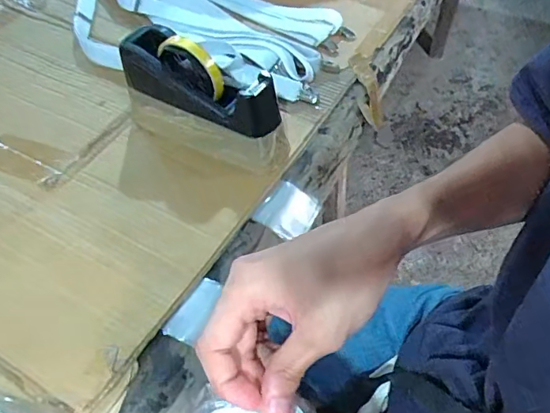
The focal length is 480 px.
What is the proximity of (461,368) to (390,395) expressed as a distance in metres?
0.096

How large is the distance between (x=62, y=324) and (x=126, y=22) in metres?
0.485

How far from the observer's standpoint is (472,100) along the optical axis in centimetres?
178.8

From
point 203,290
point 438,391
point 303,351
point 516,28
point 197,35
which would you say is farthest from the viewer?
point 516,28

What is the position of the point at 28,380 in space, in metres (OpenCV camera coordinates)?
(-0.212, 0.150, 0.418)

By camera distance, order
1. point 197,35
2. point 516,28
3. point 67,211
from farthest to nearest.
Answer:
1. point 516,28
2. point 197,35
3. point 67,211

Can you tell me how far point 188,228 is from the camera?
0.512m

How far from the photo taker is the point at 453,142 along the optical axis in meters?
1.664

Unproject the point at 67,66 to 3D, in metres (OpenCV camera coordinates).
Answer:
(-0.290, -0.197, 0.681)

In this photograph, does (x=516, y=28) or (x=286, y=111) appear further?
(x=516, y=28)

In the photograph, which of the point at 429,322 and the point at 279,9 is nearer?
the point at 429,322

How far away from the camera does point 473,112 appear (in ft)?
5.748

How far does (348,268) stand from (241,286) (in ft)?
0.184

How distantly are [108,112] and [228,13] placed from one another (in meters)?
0.249

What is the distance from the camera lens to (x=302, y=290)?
0.793 ft

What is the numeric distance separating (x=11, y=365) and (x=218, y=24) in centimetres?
51.3

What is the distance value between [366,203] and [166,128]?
1.012 metres

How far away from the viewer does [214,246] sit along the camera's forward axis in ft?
1.630

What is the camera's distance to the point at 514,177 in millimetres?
313

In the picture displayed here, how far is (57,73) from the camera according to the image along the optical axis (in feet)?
2.210

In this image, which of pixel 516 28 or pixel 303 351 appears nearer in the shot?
pixel 303 351

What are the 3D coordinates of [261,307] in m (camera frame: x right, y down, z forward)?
(-0.006, 0.051, 0.241)

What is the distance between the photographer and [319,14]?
2.294 ft
